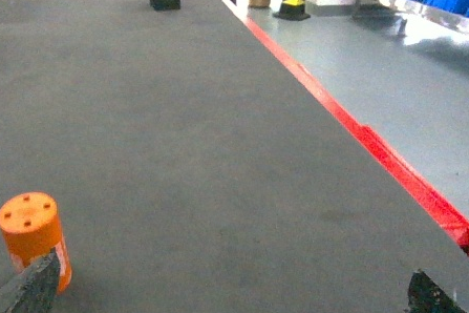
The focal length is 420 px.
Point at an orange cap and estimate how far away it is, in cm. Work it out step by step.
Location: (33, 233)
Opposite edges: (4, 237), (58, 216)
Apparent size = √((58 - 4)² + (237 - 216)²) = 58 px
Real size ≈ 4.1 cm
Distance = focal length · real size / apparent size = 420 · 4.1 / 58 = 29.7 cm
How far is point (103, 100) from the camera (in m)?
0.703
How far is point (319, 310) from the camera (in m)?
0.350
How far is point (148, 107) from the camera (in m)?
0.680
